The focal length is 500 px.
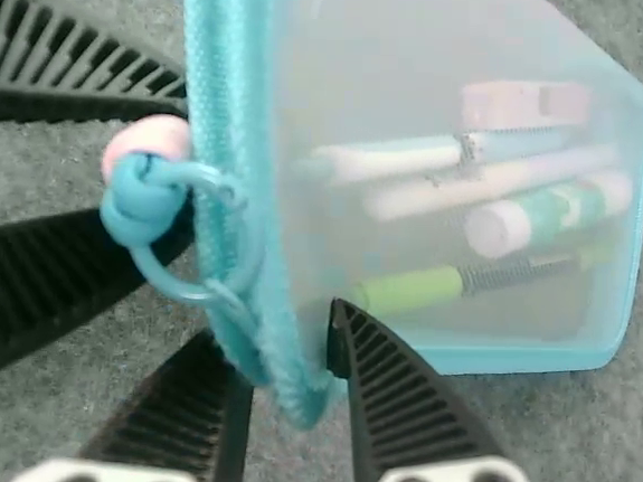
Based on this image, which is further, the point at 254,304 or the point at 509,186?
the point at 509,186

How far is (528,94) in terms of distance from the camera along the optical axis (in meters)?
0.217

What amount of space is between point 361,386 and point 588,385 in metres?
0.157

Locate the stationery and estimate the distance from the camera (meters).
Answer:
(500, 227), 0.203 meters

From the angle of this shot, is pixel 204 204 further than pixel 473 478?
Yes

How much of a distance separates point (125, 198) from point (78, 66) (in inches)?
1.42

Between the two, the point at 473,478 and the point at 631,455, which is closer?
the point at 473,478

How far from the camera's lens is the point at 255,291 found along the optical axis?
0.103m

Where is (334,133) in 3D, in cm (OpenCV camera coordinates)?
(0.5, -4.0, 18.7)

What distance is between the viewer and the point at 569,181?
212 millimetres

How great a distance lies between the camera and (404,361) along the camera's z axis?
0.105 metres

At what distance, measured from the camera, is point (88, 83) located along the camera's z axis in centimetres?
10.8

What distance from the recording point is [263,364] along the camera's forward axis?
109 millimetres

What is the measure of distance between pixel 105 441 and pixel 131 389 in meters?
0.119

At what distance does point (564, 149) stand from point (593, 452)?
0.128m

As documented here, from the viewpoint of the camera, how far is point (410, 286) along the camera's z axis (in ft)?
0.626

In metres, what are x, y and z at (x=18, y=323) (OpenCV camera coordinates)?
(-0.053, 0.014, 0.090)

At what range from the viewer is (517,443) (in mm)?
206
